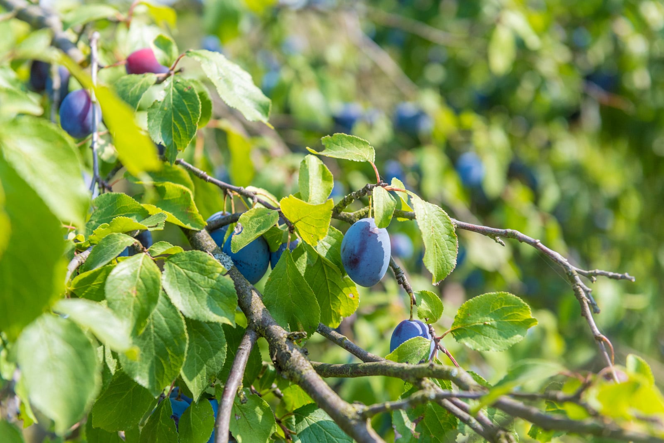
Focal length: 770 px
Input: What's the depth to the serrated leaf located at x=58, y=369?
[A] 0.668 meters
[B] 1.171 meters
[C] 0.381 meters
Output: C
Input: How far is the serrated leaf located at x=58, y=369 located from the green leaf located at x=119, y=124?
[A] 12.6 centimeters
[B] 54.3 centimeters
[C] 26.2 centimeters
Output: A
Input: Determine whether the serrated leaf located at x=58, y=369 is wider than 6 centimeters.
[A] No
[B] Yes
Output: A
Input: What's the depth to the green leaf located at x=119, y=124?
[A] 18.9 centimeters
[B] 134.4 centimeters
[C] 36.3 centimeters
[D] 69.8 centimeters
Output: C
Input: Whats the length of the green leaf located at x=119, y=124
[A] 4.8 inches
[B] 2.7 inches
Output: B
